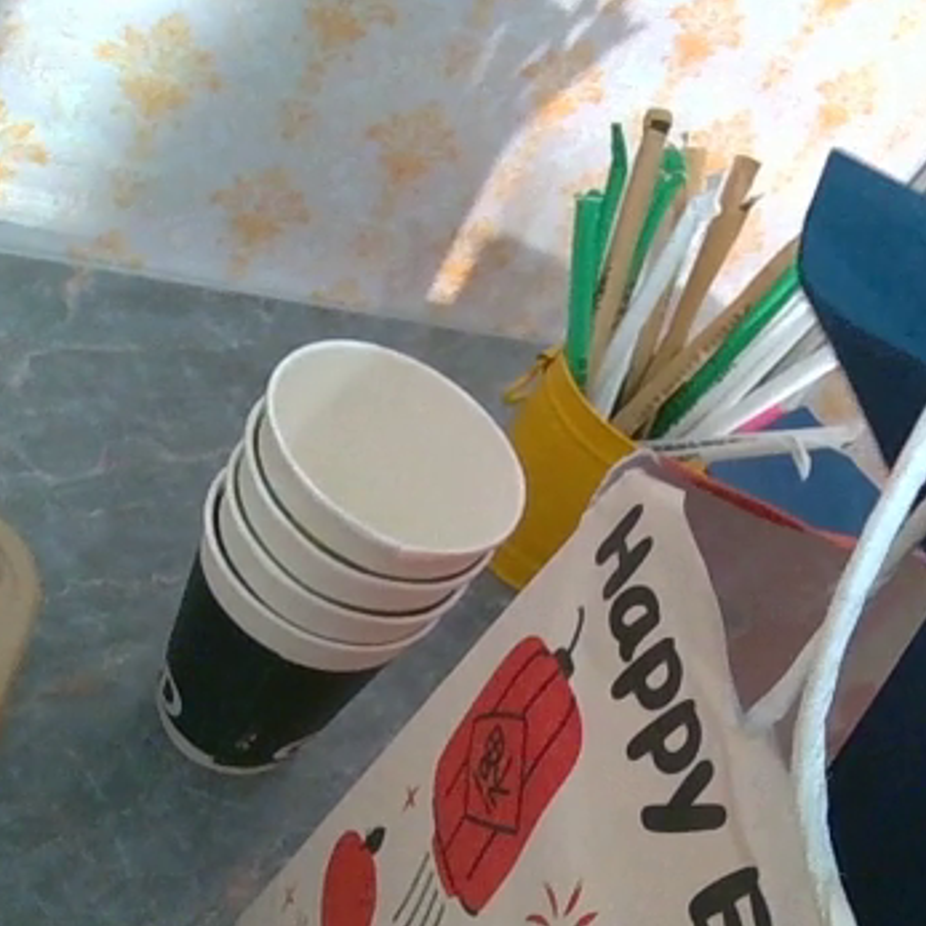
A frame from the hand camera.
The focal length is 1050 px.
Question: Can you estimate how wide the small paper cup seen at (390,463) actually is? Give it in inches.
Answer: 3.3 in

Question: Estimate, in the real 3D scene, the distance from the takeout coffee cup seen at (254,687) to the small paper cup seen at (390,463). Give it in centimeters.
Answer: 9.4 cm

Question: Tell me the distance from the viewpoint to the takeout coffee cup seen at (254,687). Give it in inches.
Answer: 14.0 in

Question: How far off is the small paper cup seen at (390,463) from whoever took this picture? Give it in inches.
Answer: 12.9 in

